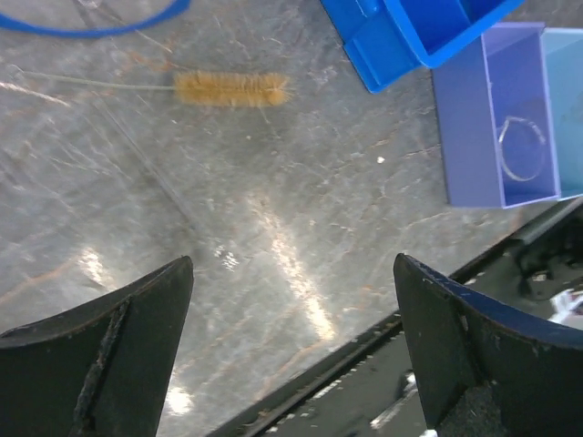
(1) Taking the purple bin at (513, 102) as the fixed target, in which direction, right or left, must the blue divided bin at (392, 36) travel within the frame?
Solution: right
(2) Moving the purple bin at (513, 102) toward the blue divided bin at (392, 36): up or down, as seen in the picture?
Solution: up
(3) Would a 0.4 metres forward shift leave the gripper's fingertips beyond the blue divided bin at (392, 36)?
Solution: yep
